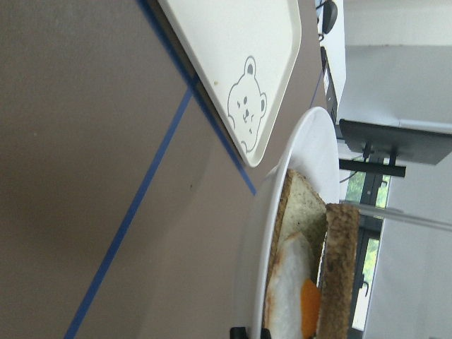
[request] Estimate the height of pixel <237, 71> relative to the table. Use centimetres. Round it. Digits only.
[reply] 0
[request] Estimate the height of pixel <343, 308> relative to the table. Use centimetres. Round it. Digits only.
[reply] 17
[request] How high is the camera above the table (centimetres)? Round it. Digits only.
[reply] 18
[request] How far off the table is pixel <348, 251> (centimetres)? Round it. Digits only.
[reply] 17
